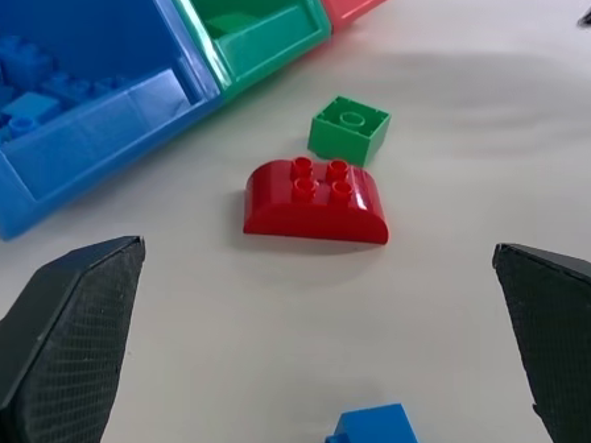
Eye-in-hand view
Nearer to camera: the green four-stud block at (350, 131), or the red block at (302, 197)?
red block

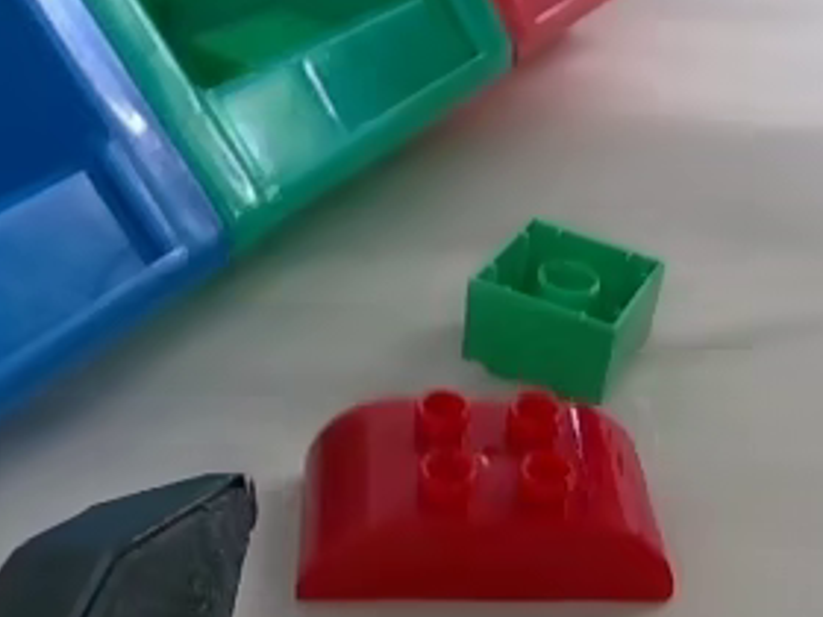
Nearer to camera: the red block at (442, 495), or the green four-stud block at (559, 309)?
red block

